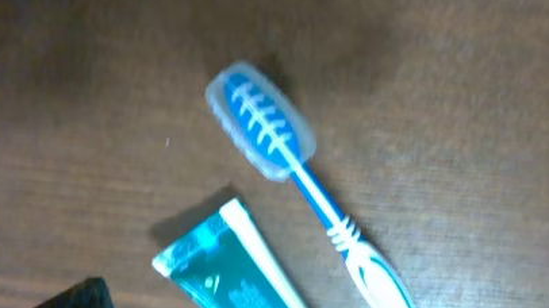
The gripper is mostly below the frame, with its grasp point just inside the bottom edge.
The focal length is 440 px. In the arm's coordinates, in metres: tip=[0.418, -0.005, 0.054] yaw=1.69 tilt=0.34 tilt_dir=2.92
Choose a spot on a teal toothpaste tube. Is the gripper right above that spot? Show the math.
Teal toothpaste tube: pixel (217, 262)
Going straight down, the gripper lands at: (303, 221)
Gap right in the image ≈ -0.029 m
Gap up in the image ≈ -0.011 m
Image right, in the arm's axes = (cos(yaw), sin(yaw)) = (cos(1.69), sin(1.69)) = (-0.119, 0.993)
Image up, in the arm's axes = (-sin(yaw), cos(yaw)) = (-0.993, -0.119)
Move = gap right × image right + gap up × image up = -0.029 × (-0.119, 0.993) + (-0.011) × (-0.993, -0.119) = (0.014, -0.027) m
Target = tip + move = (0.418, -0.005) + (0.014, -0.027) = (0.432, -0.032) m
Length of the move = √(0.014² + (-0.027)²) = 0.030 m
Lined up (within 0.02 m)? 0.030 ≥ 0.02, so no
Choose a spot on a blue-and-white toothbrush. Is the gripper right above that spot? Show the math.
Blue-and-white toothbrush: pixel (265, 124)
Going straight down, the gripper lands at: (303, 221)
Gap right in the image ≈ -0.013 m
Gap up in the image ≈ 0.036 m
Image right, in the arm's axes = (cos(yaw), sin(yaw)) = (cos(1.69), sin(1.69)) = (-0.119, 0.993)
Image up, in the arm's axes = (-sin(yaw), cos(yaw)) = (-0.993, -0.119)
Move = gap right × image right + gap up × image up = -0.013 × (-0.119, 0.993) + 0.036 × (-0.993, -0.119) = (-0.034, -0.017) m
Target = tip + move = (0.418, -0.005) + (-0.034, -0.017) = (0.384, -0.022) m
Length of the move = √((-0.034)² + (-0.017)²) = 0.038 m
Lined up (within 0.02 m)? 0.038 ≥ 0.02, so no
